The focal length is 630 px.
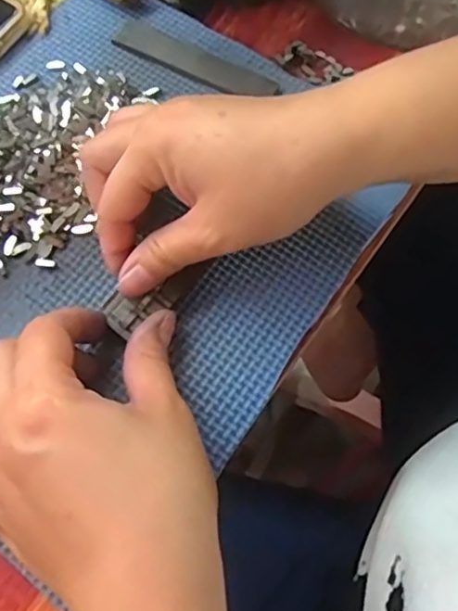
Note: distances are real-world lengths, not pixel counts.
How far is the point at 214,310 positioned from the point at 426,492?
140 mm

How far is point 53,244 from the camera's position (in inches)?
12.07

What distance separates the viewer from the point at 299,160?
23.4 cm

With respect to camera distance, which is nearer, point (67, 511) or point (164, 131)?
point (67, 511)

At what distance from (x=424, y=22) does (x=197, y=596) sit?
32.4cm

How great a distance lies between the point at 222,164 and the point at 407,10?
0.21m

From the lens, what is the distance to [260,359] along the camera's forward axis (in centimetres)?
29.2

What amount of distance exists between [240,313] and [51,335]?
0.09 metres

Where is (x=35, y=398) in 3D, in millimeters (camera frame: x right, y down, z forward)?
(-67, 32, 221)

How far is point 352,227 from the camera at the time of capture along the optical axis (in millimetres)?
316

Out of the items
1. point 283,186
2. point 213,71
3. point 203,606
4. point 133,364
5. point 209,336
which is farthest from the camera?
point 213,71

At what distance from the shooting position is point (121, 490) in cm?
21.0

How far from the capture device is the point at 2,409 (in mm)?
231

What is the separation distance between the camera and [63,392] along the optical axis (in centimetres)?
22.2

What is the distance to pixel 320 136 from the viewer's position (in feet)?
0.76

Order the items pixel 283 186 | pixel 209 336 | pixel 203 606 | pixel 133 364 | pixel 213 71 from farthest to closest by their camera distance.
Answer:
pixel 213 71 → pixel 209 336 → pixel 133 364 → pixel 283 186 → pixel 203 606

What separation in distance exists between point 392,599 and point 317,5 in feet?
1.07

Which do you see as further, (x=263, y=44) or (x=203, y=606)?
(x=263, y=44)

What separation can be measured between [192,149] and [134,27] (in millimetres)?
164

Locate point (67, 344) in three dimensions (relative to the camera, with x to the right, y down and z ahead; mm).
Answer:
(-63, 15, 245)

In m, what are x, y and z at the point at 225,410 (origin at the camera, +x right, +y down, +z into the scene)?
(-0.002, 0.045, 0.282)

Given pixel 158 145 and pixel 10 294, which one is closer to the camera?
pixel 158 145

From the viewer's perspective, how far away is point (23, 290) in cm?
29.9
